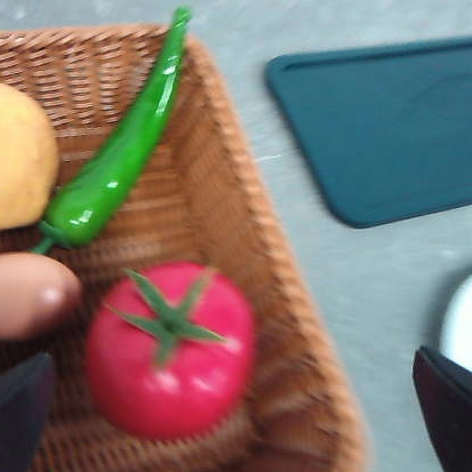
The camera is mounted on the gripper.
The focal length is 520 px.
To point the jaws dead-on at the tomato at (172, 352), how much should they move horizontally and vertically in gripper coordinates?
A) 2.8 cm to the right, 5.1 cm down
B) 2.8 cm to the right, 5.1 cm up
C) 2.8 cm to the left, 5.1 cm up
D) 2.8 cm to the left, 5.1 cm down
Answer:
D
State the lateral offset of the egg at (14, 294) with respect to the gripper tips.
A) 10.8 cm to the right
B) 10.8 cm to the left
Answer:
B
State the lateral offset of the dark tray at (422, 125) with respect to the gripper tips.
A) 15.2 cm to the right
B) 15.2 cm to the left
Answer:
A
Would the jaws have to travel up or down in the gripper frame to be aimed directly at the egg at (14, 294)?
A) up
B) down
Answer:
B
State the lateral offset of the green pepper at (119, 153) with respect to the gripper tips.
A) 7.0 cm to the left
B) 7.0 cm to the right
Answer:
A
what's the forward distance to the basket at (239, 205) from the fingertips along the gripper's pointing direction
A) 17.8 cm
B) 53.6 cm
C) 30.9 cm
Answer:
A
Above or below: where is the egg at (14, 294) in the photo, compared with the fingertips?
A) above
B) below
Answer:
A
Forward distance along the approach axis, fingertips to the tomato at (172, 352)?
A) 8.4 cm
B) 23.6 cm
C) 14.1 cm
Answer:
A
